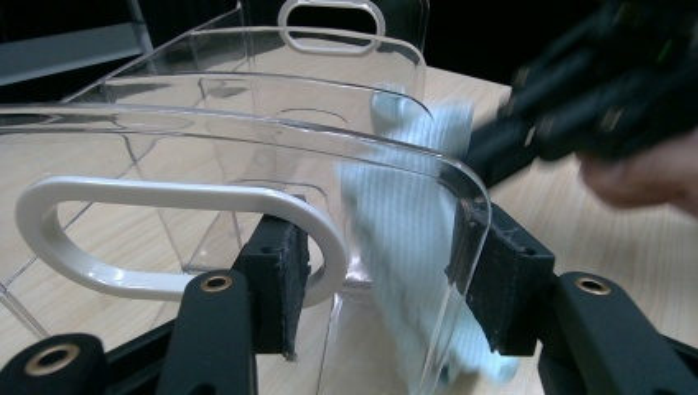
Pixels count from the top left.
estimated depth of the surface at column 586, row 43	16 cm
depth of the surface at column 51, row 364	5 cm
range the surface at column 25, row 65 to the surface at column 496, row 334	209 cm
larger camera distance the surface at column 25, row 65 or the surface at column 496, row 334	The surface at column 25, row 65
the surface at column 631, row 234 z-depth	27 cm
